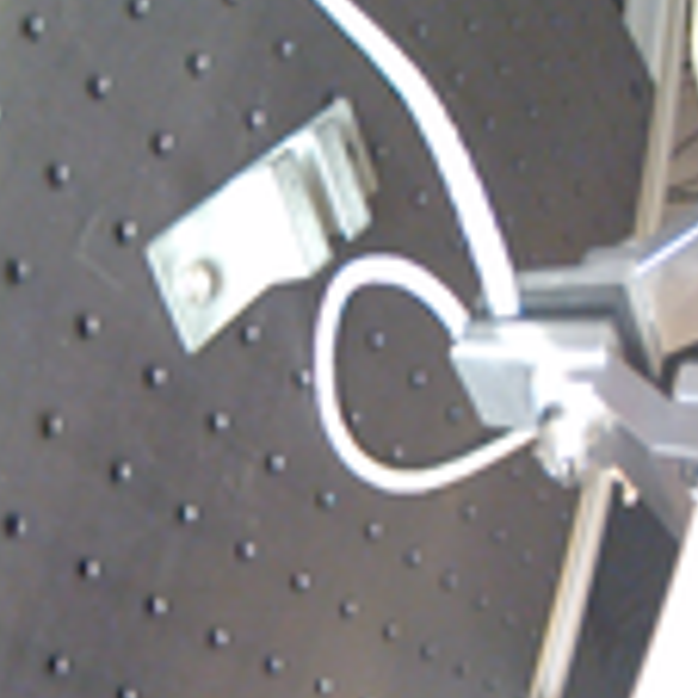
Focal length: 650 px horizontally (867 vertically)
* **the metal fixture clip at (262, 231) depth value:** 20.3 cm
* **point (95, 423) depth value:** 18.2 cm
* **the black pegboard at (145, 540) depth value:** 19.2 cm
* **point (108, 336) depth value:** 18.4 cm
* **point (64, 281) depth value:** 17.6 cm
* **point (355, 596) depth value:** 24.1 cm
